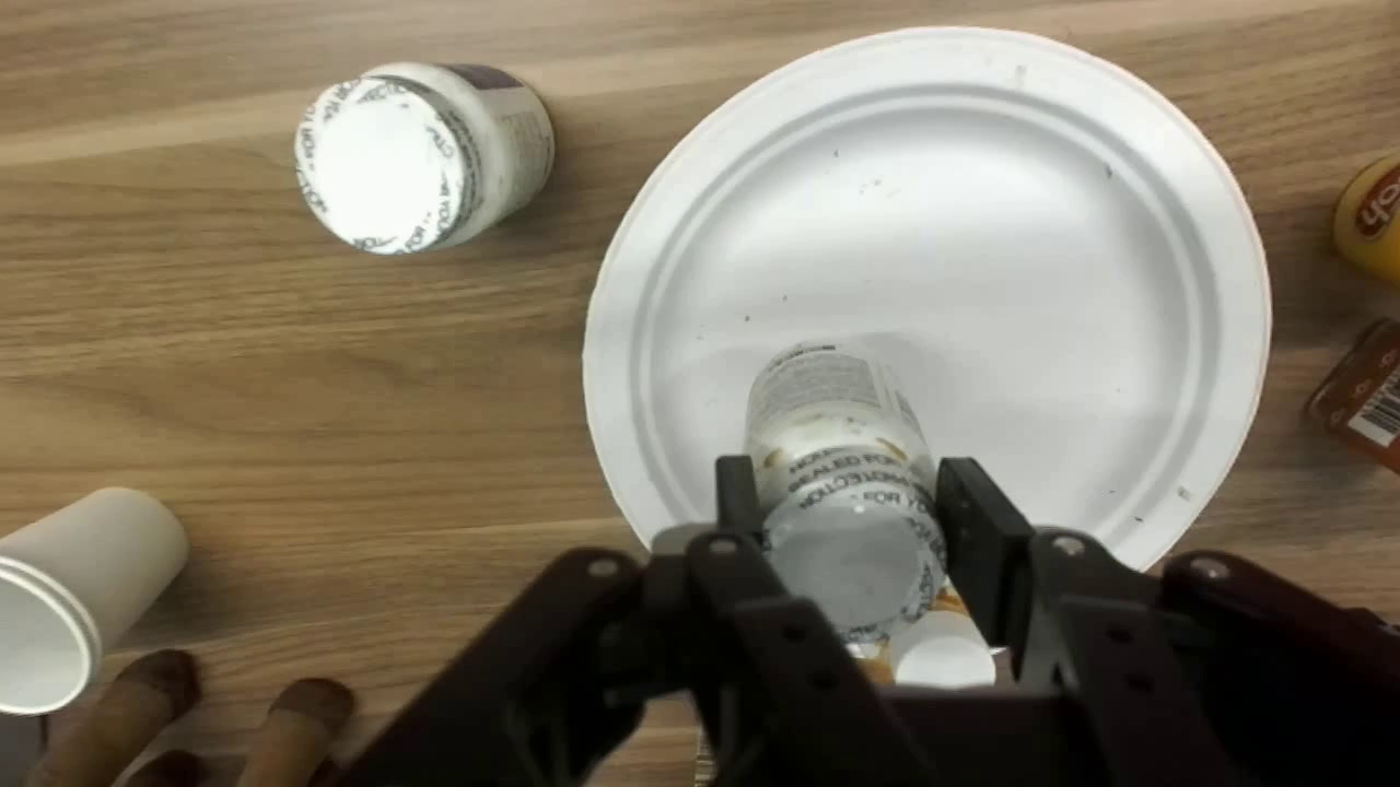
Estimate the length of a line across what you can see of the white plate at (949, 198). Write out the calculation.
Actual size ≈ 20.5 cm
Edge pixels: (600, 275), (1268, 308)
Size in pixels = √((1268 - 600)² + (308 - 275)²) = 669 px
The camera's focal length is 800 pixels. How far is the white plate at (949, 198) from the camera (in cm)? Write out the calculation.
Depth = focal length × actual size / size in pixels = 800 × 20.5 / 669 = 24.5 cm
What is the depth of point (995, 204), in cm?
25.7
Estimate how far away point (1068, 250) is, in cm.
26.0
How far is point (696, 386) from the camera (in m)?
0.287
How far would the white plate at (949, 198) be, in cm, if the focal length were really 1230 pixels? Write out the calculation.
Depth = focal length × actual size / size in pixels = 1230 × 20.5 / 669 = 37.7 cm
